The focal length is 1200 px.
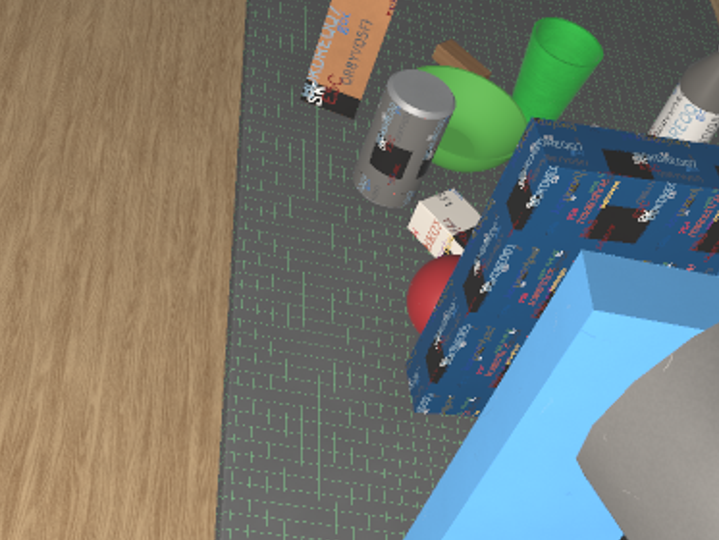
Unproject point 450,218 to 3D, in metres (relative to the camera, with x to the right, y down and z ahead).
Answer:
(0.085, -0.048, 1.125)

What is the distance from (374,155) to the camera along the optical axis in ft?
3.71

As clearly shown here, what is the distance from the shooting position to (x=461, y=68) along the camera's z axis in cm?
132.7

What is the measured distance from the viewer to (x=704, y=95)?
1.24m

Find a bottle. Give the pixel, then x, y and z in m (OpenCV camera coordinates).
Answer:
(704, 93), at (0.358, -0.183, 1.243)

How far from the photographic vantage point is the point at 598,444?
25.0 cm

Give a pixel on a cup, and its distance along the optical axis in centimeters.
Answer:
[552, 76], 126.7 centimeters

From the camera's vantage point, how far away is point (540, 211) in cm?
83.5

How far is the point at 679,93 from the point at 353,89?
0.35 meters

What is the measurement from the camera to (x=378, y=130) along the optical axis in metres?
1.11

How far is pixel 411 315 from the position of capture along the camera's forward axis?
3.412 feet

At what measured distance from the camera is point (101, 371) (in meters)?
1.91

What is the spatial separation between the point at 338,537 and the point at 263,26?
61.5 centimetres

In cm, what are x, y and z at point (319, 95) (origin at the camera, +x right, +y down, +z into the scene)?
(-4.0, -17.5, 122.8)

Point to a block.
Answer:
(457,58)
